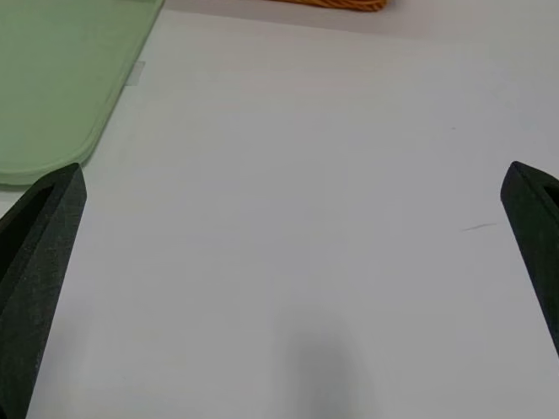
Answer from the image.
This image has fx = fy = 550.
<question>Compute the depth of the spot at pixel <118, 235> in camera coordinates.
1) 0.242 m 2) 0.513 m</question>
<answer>1)</answer>
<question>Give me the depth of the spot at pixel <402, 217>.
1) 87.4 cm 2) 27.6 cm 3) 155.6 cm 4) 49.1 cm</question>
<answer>2)</answer>
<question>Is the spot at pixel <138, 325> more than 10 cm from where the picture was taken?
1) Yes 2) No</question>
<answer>1)</answer>
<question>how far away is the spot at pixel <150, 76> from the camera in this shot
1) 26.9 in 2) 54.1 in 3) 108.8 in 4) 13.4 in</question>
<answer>4)</answer>
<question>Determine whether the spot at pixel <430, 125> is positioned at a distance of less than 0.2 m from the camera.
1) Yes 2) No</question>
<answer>2)</answer>
